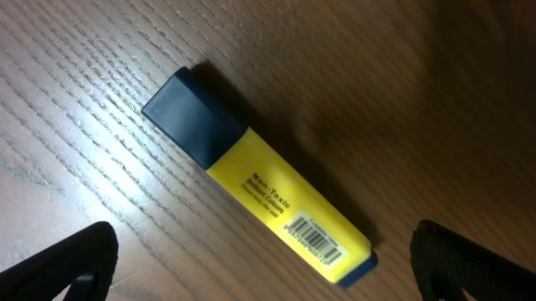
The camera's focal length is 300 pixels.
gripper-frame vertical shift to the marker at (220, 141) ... 22 millimetres up
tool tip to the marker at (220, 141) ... 40 millimetres
